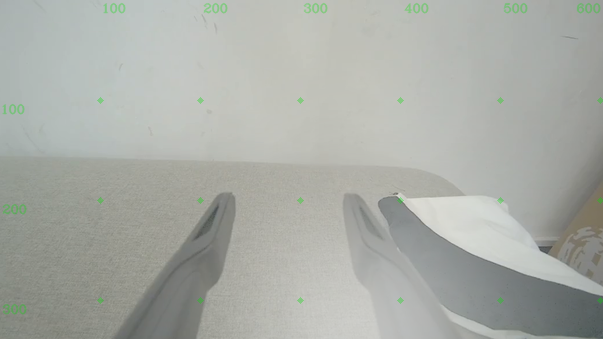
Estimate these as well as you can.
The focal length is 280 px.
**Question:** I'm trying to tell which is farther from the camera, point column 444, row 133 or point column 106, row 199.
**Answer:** Point column 444, row 133

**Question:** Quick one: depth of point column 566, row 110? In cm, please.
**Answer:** 61.3cm

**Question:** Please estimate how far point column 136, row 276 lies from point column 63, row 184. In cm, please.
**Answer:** 22.1cm

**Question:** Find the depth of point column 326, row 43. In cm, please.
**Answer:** 51.1cm

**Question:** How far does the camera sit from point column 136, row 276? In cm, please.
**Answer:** 25.3cm

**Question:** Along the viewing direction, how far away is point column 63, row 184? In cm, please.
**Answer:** 36.7cm

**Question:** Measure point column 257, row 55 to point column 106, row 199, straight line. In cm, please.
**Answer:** 33.9cm

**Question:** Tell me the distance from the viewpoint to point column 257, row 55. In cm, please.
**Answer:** 51.2cm

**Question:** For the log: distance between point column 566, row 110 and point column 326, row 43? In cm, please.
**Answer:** 54.4cm

